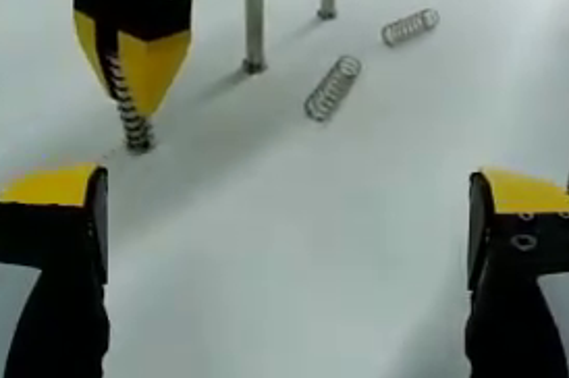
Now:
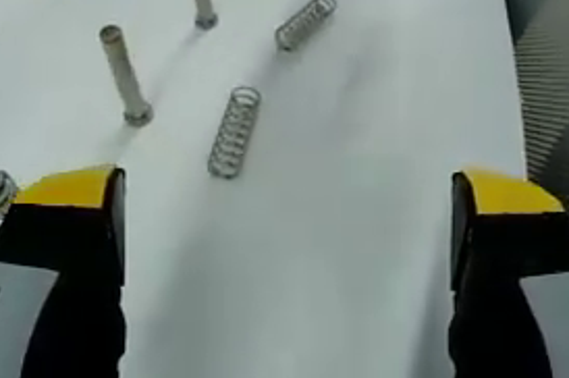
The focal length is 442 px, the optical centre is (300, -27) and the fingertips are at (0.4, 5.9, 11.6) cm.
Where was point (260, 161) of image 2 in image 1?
[348, 115]
